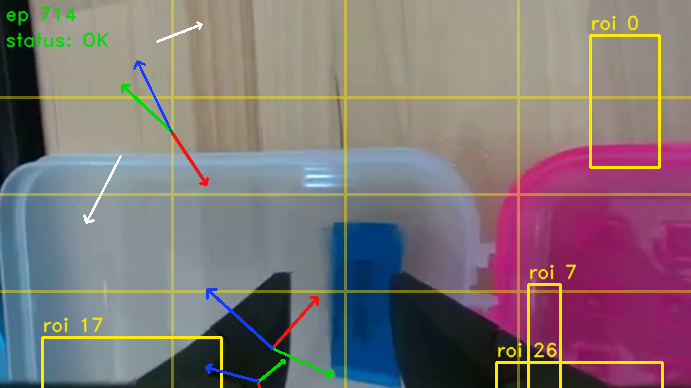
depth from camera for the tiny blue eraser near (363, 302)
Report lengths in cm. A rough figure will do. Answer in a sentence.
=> The distance between the lens and the tiny blue eraser near (363, 302) is 12 centimetres.
